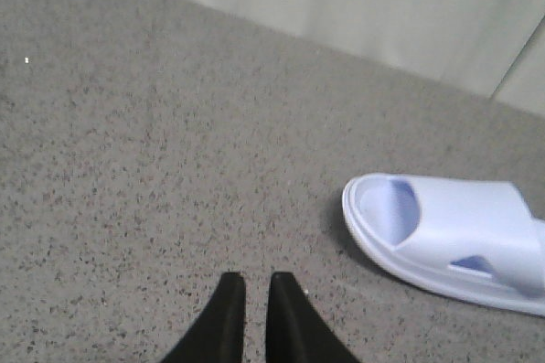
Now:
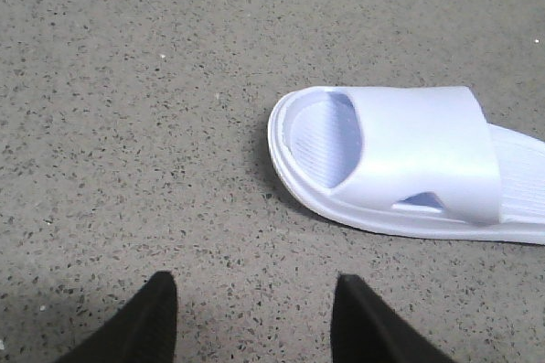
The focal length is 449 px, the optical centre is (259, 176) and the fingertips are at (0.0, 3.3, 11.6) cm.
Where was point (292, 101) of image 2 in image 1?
[361, 181]
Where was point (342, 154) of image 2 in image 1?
[402, 224]
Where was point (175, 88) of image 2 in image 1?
[268, 169]
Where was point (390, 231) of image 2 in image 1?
[447, 292]
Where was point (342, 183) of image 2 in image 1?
[403, 241]
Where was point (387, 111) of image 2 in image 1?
[441, 193]
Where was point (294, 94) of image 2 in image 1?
[362, 177]
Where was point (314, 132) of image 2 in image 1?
[379, 205]
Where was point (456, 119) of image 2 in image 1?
[500, 204]
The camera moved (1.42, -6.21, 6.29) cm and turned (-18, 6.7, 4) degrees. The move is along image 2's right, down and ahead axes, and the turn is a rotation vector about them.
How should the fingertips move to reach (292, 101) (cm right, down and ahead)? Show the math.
Same point in image 1: (361, 181)
Lens distortion: small
Corrected for the turn = (361, 181) rotated by (18, -6.7, -4) degrees = (305, 31)
Disparity in y = 31 - 101 = -70 px
Pixels from centre = 31 - 176 = -145 px
Depth = (focal length * move down - pixels from centre * move ahead) / disparity = (449 * (-6.21) - (-145) * 6.29) / (-70) = (-2788.29 - (-912.05)) / (-70) = -1876.24 / (-70) = 26.8 cm
Right of the camera = (x - centre x) * depth / focal length = (292 - 259) * 26.8 / 449 = 2.0 cm
Down from the camera = (y - centre y) * depth / focal length = (101 - 176) * 26.8 / 449 = -4.5 cm
From the fingertips = (right, down, depth) - fingertips = (2.0, -4.5, 26.8) - (0.0, 3.3, 11.6) = (2.0, -7.8, 15.2) cm
Would the fingertips close on that exact spot? no
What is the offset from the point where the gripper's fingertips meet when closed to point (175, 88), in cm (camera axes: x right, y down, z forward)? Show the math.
Same point in image 1: (268, 169)
Lens distortion: small
Corrected for the turn = (268, 169) rotated by (18, -6.7, -4) degrees = (208, 23)
Disparity in y = 23 - 88 = -65 px
Pixels from centre = 23 - 176 = -153 px
Depth = (focal length * move down - pixels from centre * move ahead) / disparity = (449 * (-6.21) - (-153) * 6.29) / (-65) = (-2788.29 - (-962.37)) / (-65) = -1825.92 / (-65) = 28.1 cm
Right of the camera = (x - centre x) * depth / focal length = (175 - 259) * 28.1 / 449 = -5.3 cm
Down from the camera = (y - centre y) * depth / focal length = (88 - 176) * 28.1 / 449 = -5.5 cm
From the fingertips = (right, down, depth) - fingertips = (-5.3, -5.5, 28.1) - (0.0, 3.3, 11.6) = (-5.3, -8.8, 16.5) cm
Would the fingertips close on that exact spot? no
